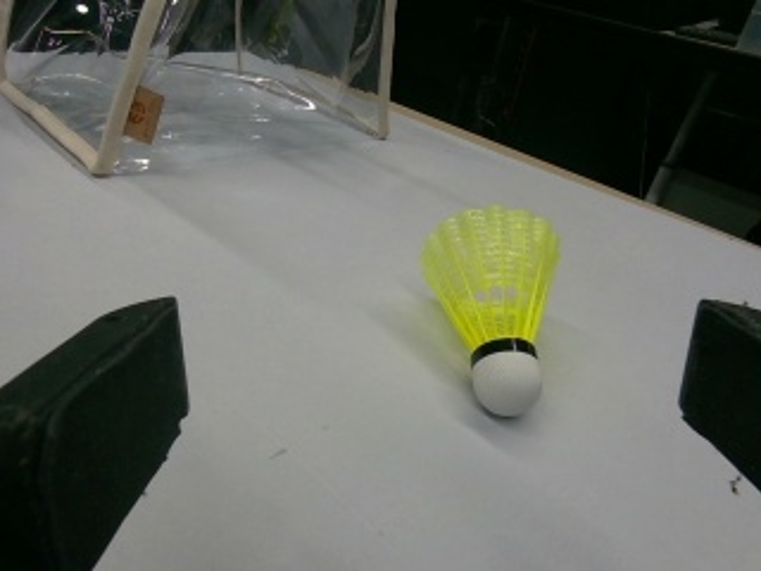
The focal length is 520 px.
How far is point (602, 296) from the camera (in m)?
0.299
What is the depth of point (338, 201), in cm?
34.7
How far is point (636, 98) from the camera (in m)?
1.567
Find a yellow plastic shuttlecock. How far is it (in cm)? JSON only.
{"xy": [488, 253], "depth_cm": 22.0}
